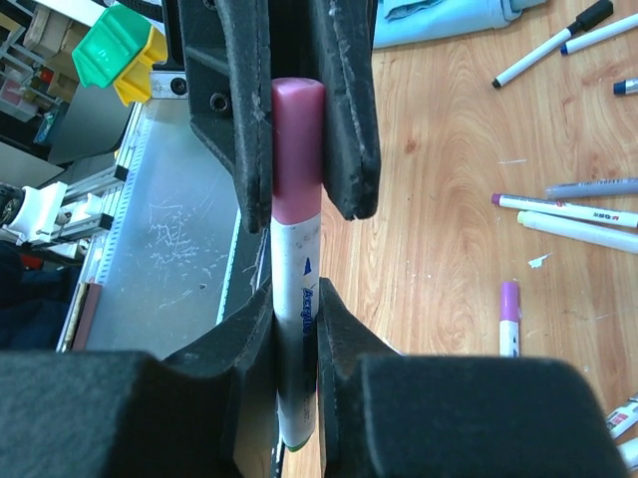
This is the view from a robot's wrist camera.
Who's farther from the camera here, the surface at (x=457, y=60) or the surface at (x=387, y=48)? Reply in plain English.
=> As for the surface at (x=457, y=60) and the surface at (x=387, y=48), the farther away is the surface at (x=387, y=48).
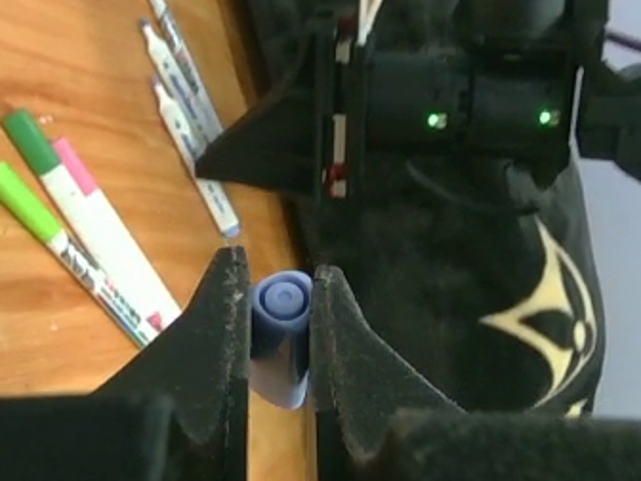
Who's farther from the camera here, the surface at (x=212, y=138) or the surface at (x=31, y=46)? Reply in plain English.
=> As for the surface at (x=212, y=138) and the surface at (x=31, y=46), the farther away is the surface at (x=212, y=138).
